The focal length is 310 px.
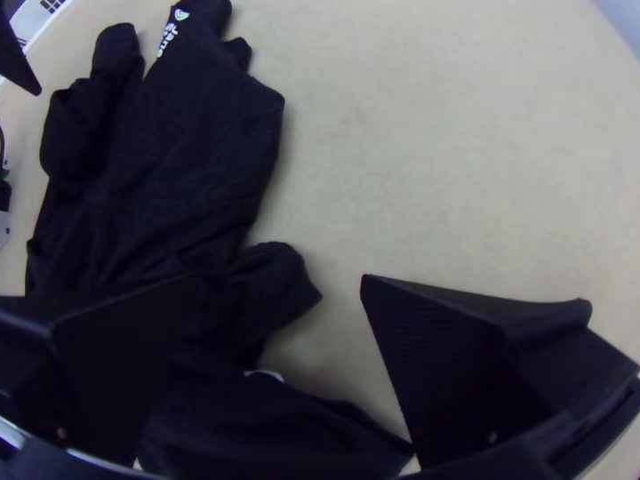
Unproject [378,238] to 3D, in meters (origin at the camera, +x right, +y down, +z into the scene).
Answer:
(0.030, 0.000, 0.155)

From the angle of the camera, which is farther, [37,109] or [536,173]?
[37,109]

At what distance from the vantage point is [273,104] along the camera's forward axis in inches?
5.88

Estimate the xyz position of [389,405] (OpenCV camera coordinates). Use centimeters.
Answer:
(4.0, 9.1, 14.6)

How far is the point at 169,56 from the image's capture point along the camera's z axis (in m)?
0.163

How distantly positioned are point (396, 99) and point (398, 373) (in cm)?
14.2

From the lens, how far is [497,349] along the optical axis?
5.0 centimetres

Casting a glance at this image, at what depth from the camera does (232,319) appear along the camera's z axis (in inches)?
4.67

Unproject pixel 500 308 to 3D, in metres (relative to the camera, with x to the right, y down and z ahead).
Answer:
(0.040, 0.016, 0.058)

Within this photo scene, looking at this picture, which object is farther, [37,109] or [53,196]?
[37,109]

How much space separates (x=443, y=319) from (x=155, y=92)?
19.7cm

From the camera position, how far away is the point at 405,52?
16.0cm

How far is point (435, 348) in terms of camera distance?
7.1cm

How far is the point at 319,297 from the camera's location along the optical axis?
140 mm

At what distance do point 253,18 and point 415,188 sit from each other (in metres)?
0.168

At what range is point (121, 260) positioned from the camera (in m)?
0.132

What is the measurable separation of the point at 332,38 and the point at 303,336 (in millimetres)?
182

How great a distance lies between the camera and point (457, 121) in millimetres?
153

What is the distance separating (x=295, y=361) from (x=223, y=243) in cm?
7.4

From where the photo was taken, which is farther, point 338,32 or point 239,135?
point 338,32

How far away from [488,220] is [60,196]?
258 millimetres
